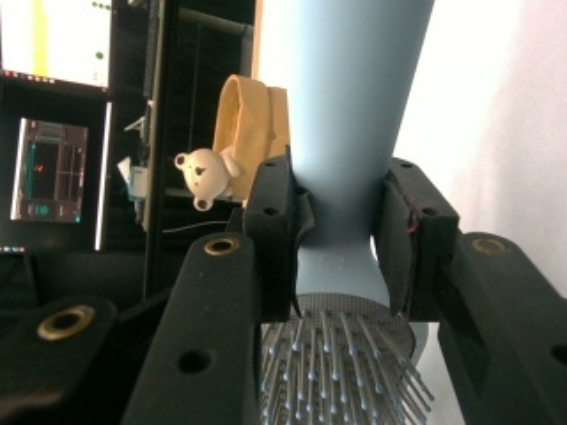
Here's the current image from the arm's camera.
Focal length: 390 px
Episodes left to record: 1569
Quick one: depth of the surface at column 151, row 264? 118.1 cm
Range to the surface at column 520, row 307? 4.5 cm
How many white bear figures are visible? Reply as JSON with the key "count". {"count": 1}
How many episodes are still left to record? 1569 episodes
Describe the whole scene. A black gripper is holding a light blue brush with metal bristles in front of a plain white surface. To the left, a tan holder with a white bear figure can be seen, and beyond it are lit screens in a darker area. The view appears to be turned on its side.
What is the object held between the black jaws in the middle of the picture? A light blue hairbrush
